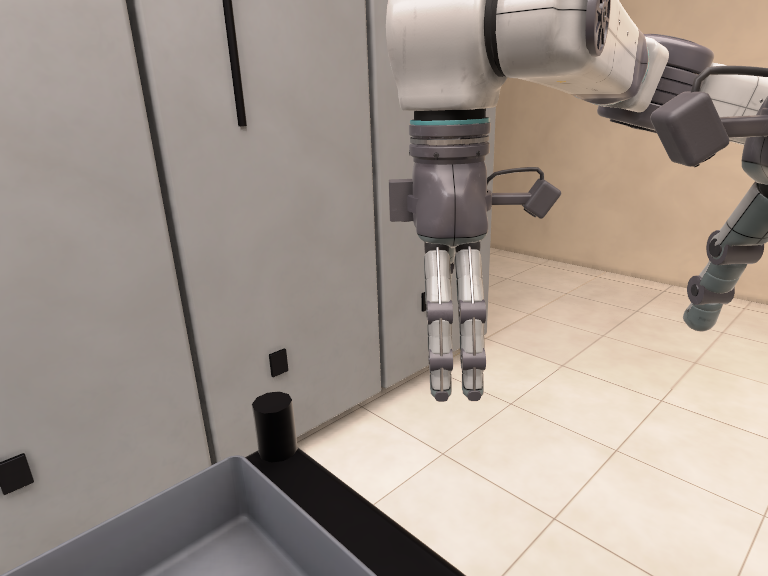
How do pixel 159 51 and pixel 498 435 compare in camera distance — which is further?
pixel 498 435

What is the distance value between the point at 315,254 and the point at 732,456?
1.533 meters

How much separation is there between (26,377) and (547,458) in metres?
1.514

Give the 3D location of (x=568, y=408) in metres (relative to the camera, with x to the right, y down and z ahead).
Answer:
(0.720, 0.470, 1.985)

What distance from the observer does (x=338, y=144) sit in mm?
1569

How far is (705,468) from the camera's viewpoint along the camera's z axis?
5.399ft

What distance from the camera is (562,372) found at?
224.3 centimetres

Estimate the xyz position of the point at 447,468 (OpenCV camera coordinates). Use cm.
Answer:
(21.0, 59.8, 168.7)

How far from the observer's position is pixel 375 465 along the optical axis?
1.712 meters

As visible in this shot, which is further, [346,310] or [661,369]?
[661,369]

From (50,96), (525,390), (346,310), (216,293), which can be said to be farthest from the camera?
(525,390)

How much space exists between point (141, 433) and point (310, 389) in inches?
21.54

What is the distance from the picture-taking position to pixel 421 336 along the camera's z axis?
81.93 inches

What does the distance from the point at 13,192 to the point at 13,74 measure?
0.747 ft

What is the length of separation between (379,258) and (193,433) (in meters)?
0.828

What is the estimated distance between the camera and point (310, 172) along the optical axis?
152.1cm

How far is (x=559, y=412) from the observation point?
1.962 meters

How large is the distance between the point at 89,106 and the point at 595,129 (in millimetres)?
3036

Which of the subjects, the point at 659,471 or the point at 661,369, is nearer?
the point at 659,471

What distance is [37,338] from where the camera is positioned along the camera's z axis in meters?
1.121

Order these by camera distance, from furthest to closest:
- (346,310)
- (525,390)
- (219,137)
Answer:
(525,390) > (346,310) > (219,137)

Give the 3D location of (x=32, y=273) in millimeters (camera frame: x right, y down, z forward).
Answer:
(-750, -31, 1086)

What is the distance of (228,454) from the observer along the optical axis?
1.547 meters
